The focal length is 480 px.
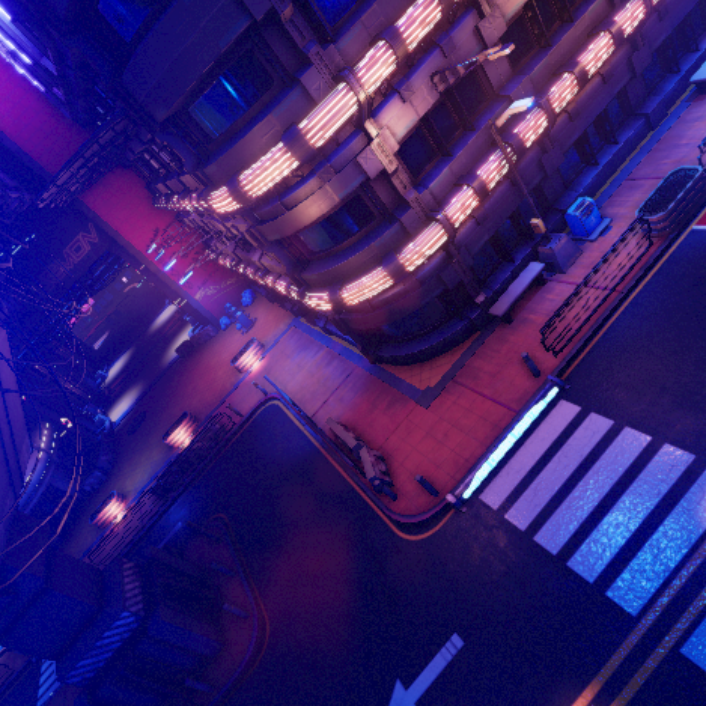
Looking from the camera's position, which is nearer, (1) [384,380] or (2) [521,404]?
(2) [521,404]

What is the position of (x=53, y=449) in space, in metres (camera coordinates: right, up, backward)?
(-21.39, -6.98, -33.87)

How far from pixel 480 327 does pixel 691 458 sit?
332 inches

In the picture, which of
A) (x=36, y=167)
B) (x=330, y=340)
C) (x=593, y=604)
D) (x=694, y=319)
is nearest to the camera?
(x=593, y=604)

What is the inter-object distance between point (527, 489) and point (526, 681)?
461 cm

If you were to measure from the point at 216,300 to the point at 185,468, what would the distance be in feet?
49.9

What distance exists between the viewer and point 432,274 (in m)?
16.9

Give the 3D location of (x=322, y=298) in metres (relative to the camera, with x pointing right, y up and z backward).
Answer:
(-1.08, 1.86, -17.37)

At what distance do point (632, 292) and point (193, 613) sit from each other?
18105 millimetres

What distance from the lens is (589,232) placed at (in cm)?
1757

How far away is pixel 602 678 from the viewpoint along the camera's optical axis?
915cm

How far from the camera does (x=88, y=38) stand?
14.1m

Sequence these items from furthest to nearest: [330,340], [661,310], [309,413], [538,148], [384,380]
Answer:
[330,340]
[309,413]
[384,380]
[538,148]
[661,310]

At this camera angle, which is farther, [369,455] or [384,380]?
[384,380]

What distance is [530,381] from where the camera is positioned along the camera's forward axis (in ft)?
49.5

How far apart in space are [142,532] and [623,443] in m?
23.2

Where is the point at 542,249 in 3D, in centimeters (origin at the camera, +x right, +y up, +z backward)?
(671, 360, -1744)

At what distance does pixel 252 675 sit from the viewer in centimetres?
1452

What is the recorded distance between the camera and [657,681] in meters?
8.63

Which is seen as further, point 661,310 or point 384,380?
point 384,380

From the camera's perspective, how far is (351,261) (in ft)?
53.4

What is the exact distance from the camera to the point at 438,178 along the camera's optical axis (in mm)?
15893

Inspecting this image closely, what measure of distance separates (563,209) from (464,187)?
519 cm
